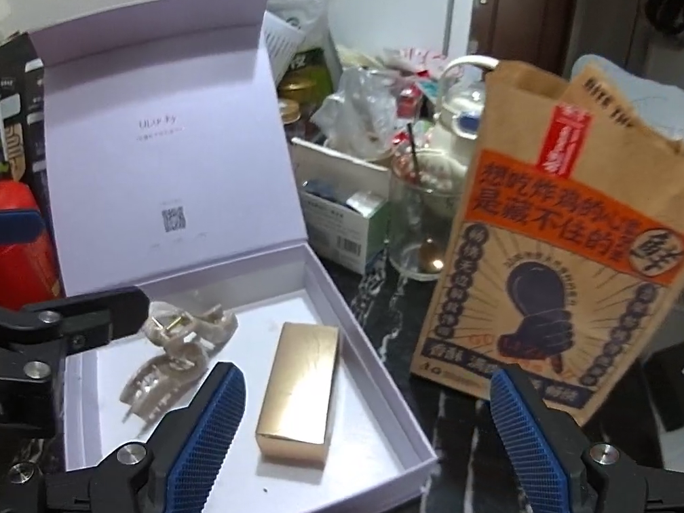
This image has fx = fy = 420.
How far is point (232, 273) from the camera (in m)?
0.351
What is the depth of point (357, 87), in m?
0.442
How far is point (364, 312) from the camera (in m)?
0.388
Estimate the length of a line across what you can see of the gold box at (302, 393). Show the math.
Physical size ≈ 4.5 cm
Edge pixels: (266, 388), (332, 397)
Apparent size = sqrt((332 - 266)^2 + (397 - 388)^2) = 67 px
